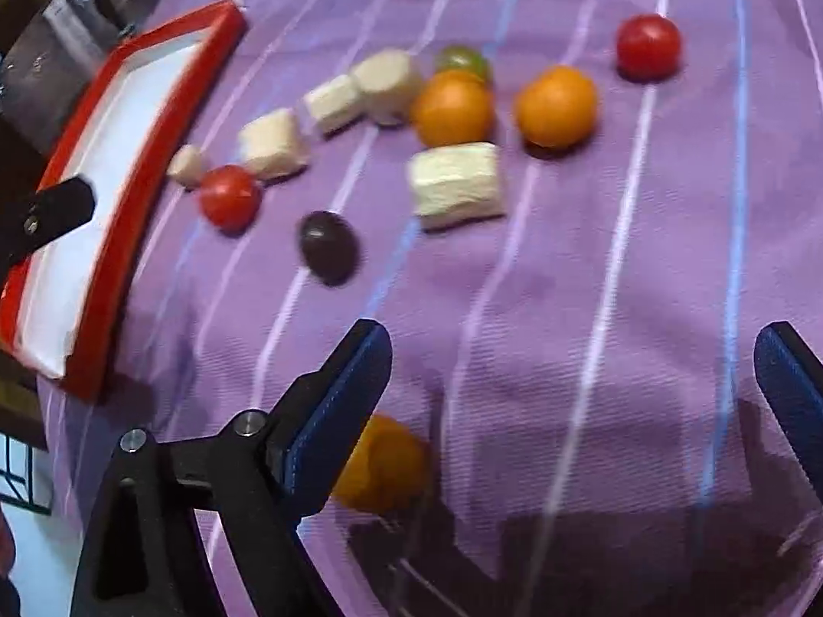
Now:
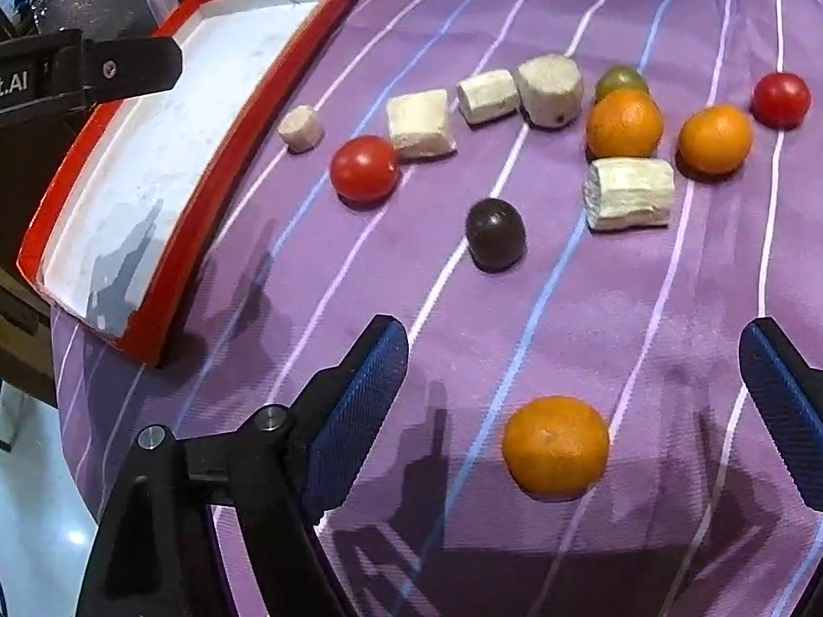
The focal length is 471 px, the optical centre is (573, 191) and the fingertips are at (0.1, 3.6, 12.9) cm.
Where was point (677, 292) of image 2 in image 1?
[503, 292]
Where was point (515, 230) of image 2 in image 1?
[345, 241]
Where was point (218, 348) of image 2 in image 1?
[140, 381]
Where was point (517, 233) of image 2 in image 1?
[347, 244]
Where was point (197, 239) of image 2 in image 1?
[116, 283]
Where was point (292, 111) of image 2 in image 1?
[182, 151]
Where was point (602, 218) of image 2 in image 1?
[425, 216]
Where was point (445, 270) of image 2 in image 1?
[293, 288]
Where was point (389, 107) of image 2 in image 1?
[244, 134]
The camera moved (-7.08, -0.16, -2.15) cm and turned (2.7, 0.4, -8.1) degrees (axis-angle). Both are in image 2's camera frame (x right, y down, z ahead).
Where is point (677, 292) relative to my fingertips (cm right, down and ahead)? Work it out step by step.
In image 1: (503, 292)
Lens distortion: small
Without the rotation = (503, 292) rotated by (-2.7, -0.4, 8.1) degrees = (484, 304)
Disparity in x = 484 - 677 = -193 px
Pixels from centre = 484 - 573 = -89 px
Depth = (focal length * move right - pixels from centre * move ahead) / disparity = (471 * (-7.08) - (-89) * (-2.15)) / (-193) = (-3334.68 - 191.35) / (-193) = -3526.03 / (-193) = 18.3 cm
Right of the camera ~ 4.2 cm
Down from the camera ~ 4.1 cm
From the fingertips = (right, down, depth) - fingertips = (4.2, 4.1, 18.3) - (0.1, 3.6, 12.9) = (4.1, 0.5, 5.4) cm
Between the fingers? no
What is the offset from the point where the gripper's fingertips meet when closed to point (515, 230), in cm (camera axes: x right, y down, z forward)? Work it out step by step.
In image 1: (345, 241)
Lens distortion: too large to triangulate
Estimated depth ~ 18.3 cm
Right of the camera = (x - centre x) * depth / focal length = (515 - 573) * 18.3 / 471 = -2.3 cm
Down from the camera = (y - centre y) * depth / focal length = (230 - 191) * 18.3 / 471 = 1.5 cm
From the fingertips = (right, down, depth) - fingertips = (-2.3, 1.5, 18.3) - (0.1, 3.6, 12.9) = (-2.4, -2.1, 5.4) cm
Between the fingers? no
